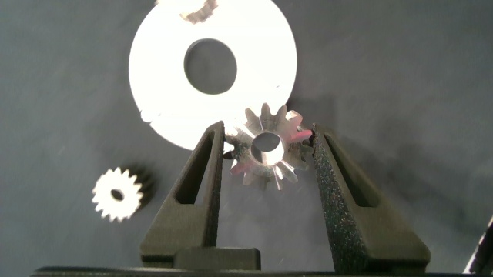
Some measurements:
Prompt: Quick one: depth of the gear near [117, 198] (millimeters)? Answer in JSON.
Response: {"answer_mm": 206}

Prompt: How broad is the gear near [117, 198] (millimeters)? Answer in JSON.
Response: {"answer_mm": 39}

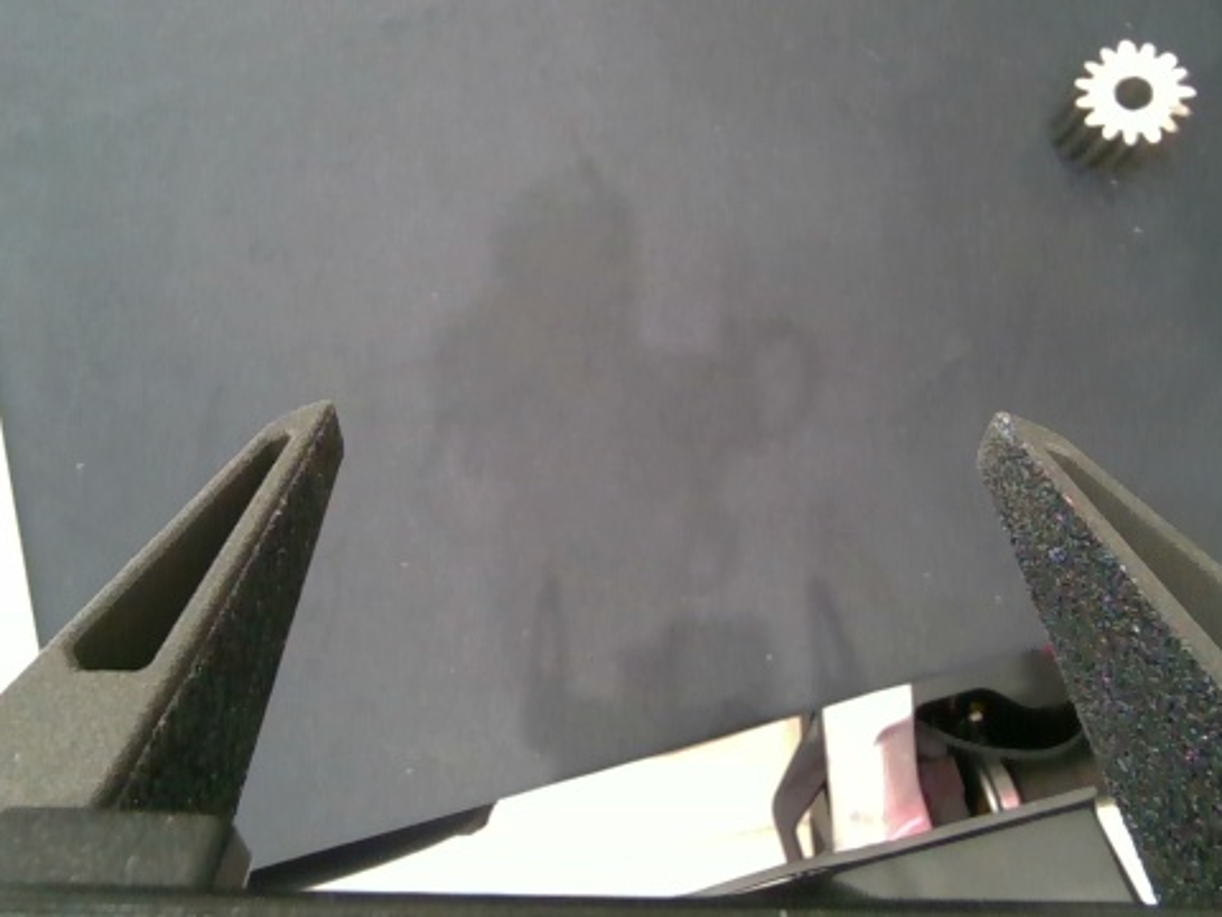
Prompt: Quick one: depth of the gear near [1129, 105] (millimeters)? Answer in JSON.
Response: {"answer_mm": 323}

